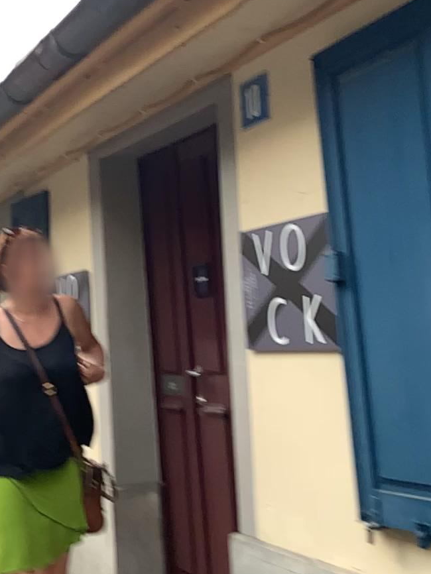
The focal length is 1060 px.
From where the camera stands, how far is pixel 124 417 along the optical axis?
16.0ft

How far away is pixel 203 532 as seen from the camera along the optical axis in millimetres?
4524

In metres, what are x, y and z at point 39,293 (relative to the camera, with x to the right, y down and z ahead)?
(-0.61, 0.02, 3.72)

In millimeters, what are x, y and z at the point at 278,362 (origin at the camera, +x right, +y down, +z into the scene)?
(187, 225, 3259)

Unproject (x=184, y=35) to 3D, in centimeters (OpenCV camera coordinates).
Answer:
(-9, -75, 312)

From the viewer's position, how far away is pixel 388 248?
2.67m

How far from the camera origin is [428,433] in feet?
8.36

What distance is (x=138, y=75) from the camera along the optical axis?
12.0ft

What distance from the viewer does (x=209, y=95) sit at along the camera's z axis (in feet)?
12.5

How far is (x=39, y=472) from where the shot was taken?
3637 millimetres

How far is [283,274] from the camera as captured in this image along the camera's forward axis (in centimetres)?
323

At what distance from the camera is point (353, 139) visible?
111 inches
